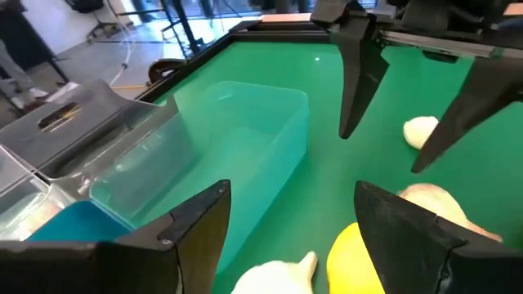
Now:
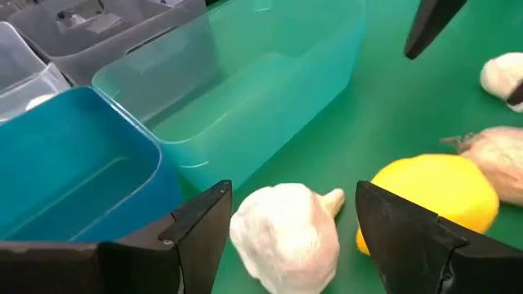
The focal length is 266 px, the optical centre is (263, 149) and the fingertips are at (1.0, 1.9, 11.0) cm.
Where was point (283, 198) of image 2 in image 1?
[265, 275]
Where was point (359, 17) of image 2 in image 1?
[303, 107]
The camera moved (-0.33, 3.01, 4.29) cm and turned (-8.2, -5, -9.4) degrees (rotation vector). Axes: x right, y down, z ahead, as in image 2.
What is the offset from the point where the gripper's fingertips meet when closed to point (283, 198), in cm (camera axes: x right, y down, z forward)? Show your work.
Match in image 1: (265, 275)
Lens distortion: small
Without the rotation = (265, 275) rotated by (8.2, 5, 9.4) degrees = (271, 232)
Disparity in y = 232 - 198 = 34 px
Pixels from centre = 232 - 149 = 83 px
Depth = (focal length * move down - pixels from centre * move ahead) / disparity = (266 * 3.01 - 83 * 4.29) / 34 = (800.66 - 356.07) / 34 = 444.59 / 34 = 13.1 cm
Right of the camera = (x - centre x) * depth / focal length = (283 - 263) * 13.1 / 266 = 1.0 cm
Down from the camera = (y - centre y) * depth / focal length = (198 - 149) * 13.1 / 266 = 2.4 cm
Offset = (right, down, depth) - fingertips = (1.0, 2.4, 13.1) - (1.0, 1.9, 11.0) = (0.0, 0.5, 2.1) cm
Would closing now pinch that exact spot? no
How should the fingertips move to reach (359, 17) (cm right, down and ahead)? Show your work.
Match in image 1: (303, 107)
Lens distortion: small
Without the rotation = (303, 107) rotated by (8.2, 5, 9.4) degrees = (339, 75)
Disparity in y = 75 - 17 = 58 px
Pixels from centre = 75 - 149 = -74 px
Depth = (focal length * move down - pixels from centre * move ahead) / disparity = (266 * 3.01 - (-74) * 4.29) / 58 = (800.66 - (-317.46)) / 58 = 1118.12 / 58 = 19.3 cm
Right of the camera = (x - centre x) * depth / focal length = (359 - 263) * 19.3 / 266 = 7.0 cm
Down from the camera = (y - centre y) * depth / focal length = (17 - 149) * 19.3 / 266 = -9.6 cm
Offset = (right, down, depth) - fingertips = (7.0, -9.6, 19.3) - (1.0, 1.9, 11.0) = (6.0, -11.5, 8.3) cm
Would closing now pinch that exact spot? no
